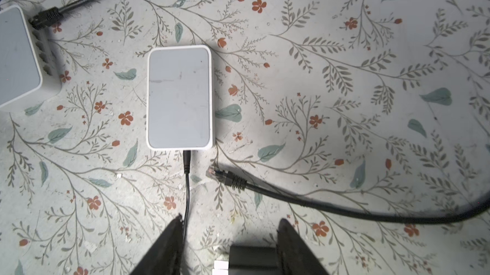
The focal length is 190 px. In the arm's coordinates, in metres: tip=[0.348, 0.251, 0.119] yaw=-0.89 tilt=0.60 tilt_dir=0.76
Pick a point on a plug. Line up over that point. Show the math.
Plug: pixel (219, 173)
Going straight down, the gripper lands at: (234, 187)
Error right in the picture ≈ -0.015 m
Error up in the picture ≈ 0.015 m
Picture right, in the arm's axes = (cos(yaw), sin(yaw)) = (cos(-0.89), sin(-0.89)) = (0.629, -0.777)
Picture up, in the arm's axes = (-sin(yaw), cos(yaw)) = (0.777, 0.629)
Move = error right × picture right + error up × picture up = -0.015 × (0.629, -0.777) + 0.015 × (0.777, 0.629) = (0.002, 0.021) m
New position = tip + move = (0.348, 0.251) + (0.002, 0.021) = (0.350, 0.272) m
Length of the move = √(0.002² + 0.021²) = 0.021 m
Lined up already (within 0.02 m)? 0.021 ≥ 0.02, so no
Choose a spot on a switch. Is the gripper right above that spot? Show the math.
Switch: pixel (179, 96)
Going straight down, the gripper lands at: (234, 187)
Error right in the picture ≈ -0.055 m
Error up in the picture ≈ 0.090 m
Picture right, in the arm's axes = (cos(yaw), sin(yaw)) = (cos(-0.89), sin(-0.89)) = (0.629, -0.777)
Picture up, in the arm's axes = (-sin(yaw), cos(yaw)) = (0.777, 0.629)
Move = error right × picture right + error up × picture up = -0.055 × (0.629, -0.777) + 0.090 × (0.777, 0.629) = (0.035, 0.099) m
New position = tip + move = (0.348, 0.251) + (0.035, 0.099) = (0.383, 0.350) m
Length of the move = √(0.035² + 0.099²) = 0.105 m
Lined up (within 0.02 m)? 0.105 ≥ 0.02, so no
